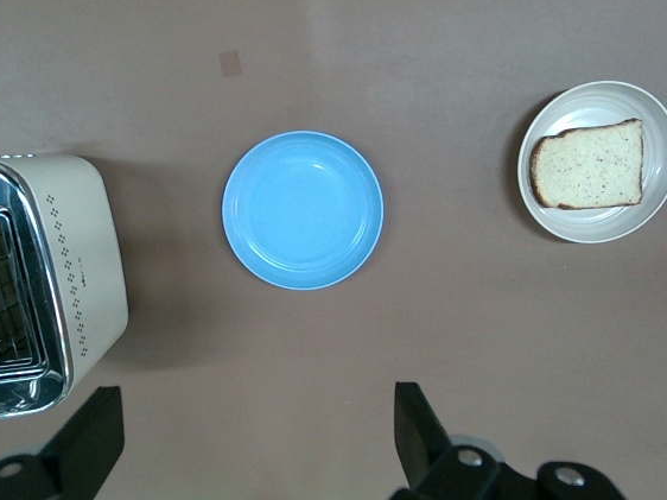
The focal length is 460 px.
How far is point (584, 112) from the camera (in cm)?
56.6
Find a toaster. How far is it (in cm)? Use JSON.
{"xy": [80, 251], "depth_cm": 48.0}
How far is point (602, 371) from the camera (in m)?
0.631
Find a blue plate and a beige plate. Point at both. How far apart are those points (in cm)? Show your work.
Blue plate: pixel (303, 209), depth ≈ 58.5 cm
Beige plate: pixel (554, 215), depth ≈ 58.3 cm
Gap across the image ≈ 32.1 cm
Depth gap = 58.5 - 58.3 = 0.2 cm
Distance = √(gap across the image² + depth gap²) = √(32.1² + 0.2²) = 32.1 cm
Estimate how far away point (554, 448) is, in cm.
65.1
